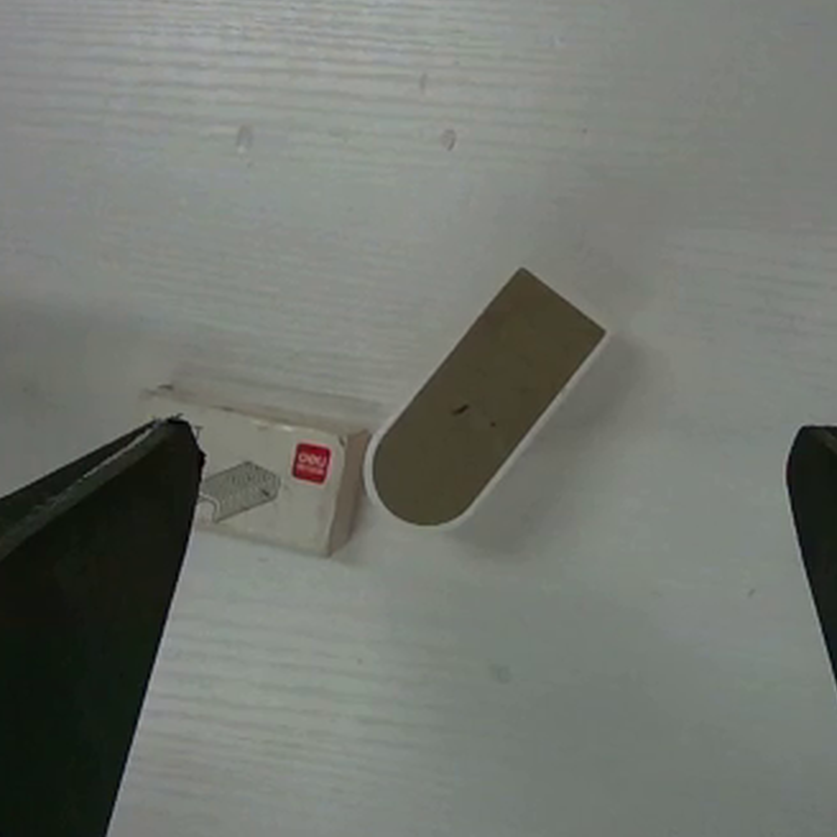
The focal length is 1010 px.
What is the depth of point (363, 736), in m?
0.246
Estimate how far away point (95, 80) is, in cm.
26.1
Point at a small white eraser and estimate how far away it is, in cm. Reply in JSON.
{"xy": [281, 475], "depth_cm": 23.5}
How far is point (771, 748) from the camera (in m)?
0.235
